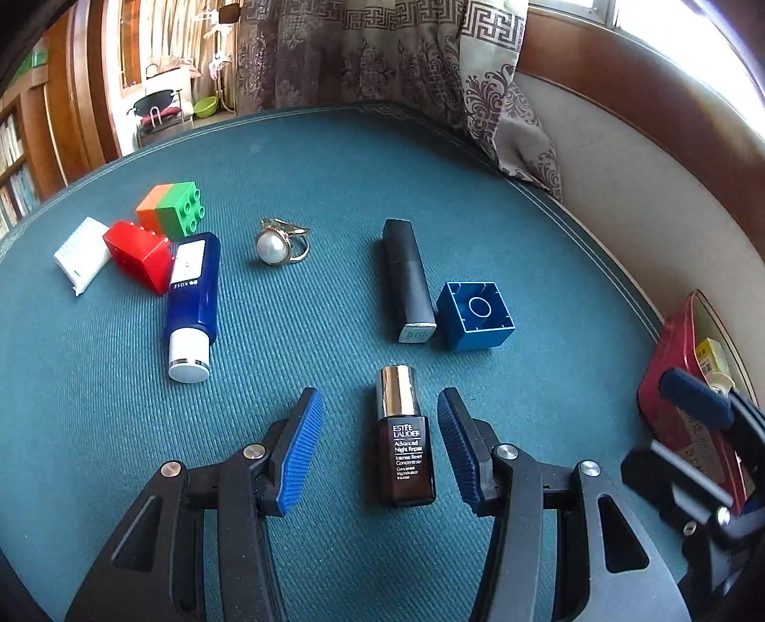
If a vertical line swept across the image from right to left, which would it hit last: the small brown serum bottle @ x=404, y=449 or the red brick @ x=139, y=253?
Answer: the red brick
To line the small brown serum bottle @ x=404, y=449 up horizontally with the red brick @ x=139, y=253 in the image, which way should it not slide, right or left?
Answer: right
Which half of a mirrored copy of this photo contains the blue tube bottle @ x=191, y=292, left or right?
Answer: right
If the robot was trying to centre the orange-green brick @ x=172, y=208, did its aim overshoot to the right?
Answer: yes
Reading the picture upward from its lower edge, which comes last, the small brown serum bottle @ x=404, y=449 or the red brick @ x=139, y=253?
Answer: the red brick
